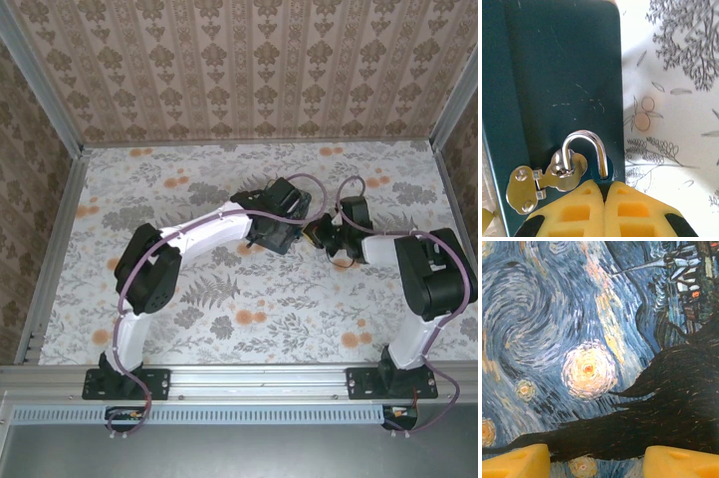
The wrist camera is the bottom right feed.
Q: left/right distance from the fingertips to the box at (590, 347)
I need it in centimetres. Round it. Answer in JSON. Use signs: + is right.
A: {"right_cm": -1}
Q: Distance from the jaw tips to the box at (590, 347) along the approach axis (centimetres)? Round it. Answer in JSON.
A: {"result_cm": 2}
